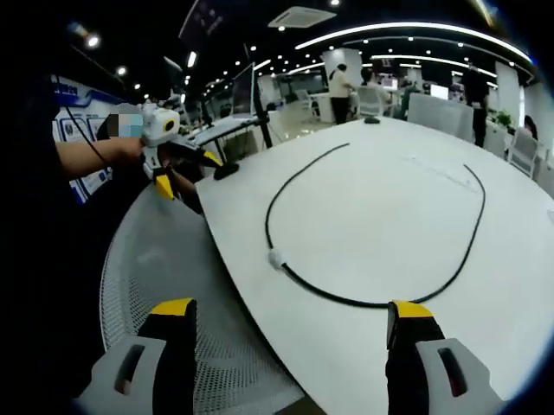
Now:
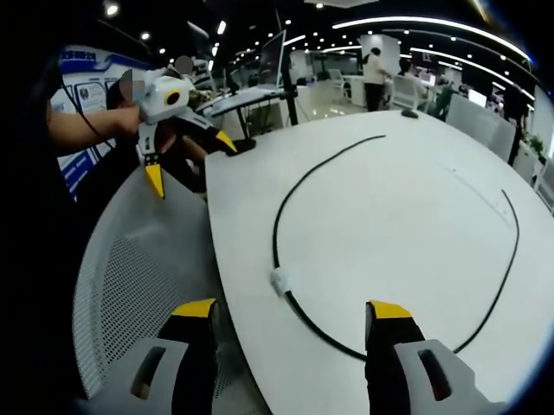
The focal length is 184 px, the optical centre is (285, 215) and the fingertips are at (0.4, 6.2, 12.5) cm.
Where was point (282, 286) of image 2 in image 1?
[278, 260]
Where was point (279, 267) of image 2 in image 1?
[273, 248]
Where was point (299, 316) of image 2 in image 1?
[296, 280]
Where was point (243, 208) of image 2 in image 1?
[236, 217]
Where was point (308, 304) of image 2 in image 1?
[302, 272]
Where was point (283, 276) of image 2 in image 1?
[277, 253]
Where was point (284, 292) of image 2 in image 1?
[280, 265]
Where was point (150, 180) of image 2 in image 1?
[161, 187]
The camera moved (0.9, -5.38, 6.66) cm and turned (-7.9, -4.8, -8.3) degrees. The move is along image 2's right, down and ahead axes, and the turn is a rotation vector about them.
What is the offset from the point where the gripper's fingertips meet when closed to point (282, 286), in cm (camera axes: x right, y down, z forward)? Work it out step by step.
Match in image 1: (278, 260)
Lens distortion: small
With the camera's turn undone = (278, 260) rotated by (7.9, 4.8, 8.3) degrees = (289, 234)
Parallax in y = 234 - 286 = -52 px
Pixels from centre = 234 - 215 = 19 px
Depth = (focal length · move down - pixels from centre · move ahead) / parallax = (184 · (-5.38) - 19 · 6.66) / (-52) = (-989.92 - 126.54) / (-52) = -1116.46 / (-52) = 21.5 cm
Right of the camera ≈ -0.3 cm
Down from the camera ≈ 8.8 cm
Offset = (right, down, depth) - fingertips = (-0.3, 8.8, 21.5) - (0.4, 6.2, 12.5) = (-0.7, 2.6, 9.0) cm
Is that point where the fingertips would close? no
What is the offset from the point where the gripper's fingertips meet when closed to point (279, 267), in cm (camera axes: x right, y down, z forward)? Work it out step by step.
Match in image 1: (273, 248)
Lens distortion: small
With the camera's turn undone = (273, 248) rotated by (7.9, 4.8, 8.3) degrees = (286, 221)
Parallax in y = 221 - 267 = -46 px
Pixels from centre = 221 - 215 = 6 px
Depth = (focal length · move down - pixels from centre · move ahead) / parallax = (184 · (-5.38) - 6 · 6.66) / (-46) = (-989.92 - 39.96) / (-46) = -1029.88 / (-46) = 22.4 cm
Right of the camera ≈ -0.8 cm
Down from the camera ≈ 6.6 cm
Offset = (right, down, depth) - fingertips = (-0.8, 6.6, 22.4) - (0.4, 6.2, 12.5) = (-1.2, 0.4, 9.9) cm
Is that point where the fingertips would close? no
